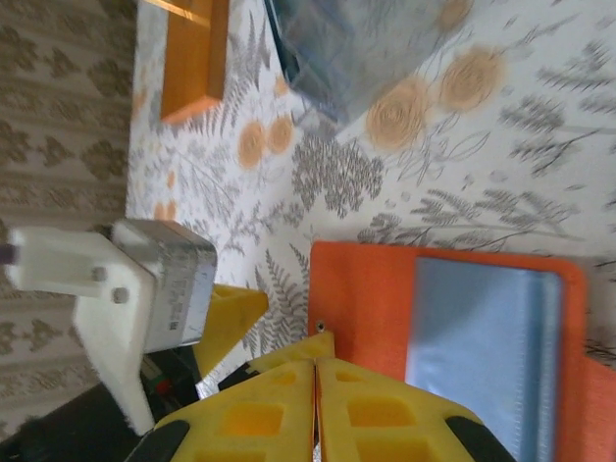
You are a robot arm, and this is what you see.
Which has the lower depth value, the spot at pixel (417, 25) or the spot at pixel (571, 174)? The spot at pixel (571, 174).
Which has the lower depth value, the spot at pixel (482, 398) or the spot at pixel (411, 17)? The spot at pixel (482, 398).
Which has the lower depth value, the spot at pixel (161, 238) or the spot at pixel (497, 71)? The spot at pixel (161, 238).
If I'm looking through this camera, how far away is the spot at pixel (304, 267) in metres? 0.258 meters.
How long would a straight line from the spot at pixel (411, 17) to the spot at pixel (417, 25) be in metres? 0.008 meters.
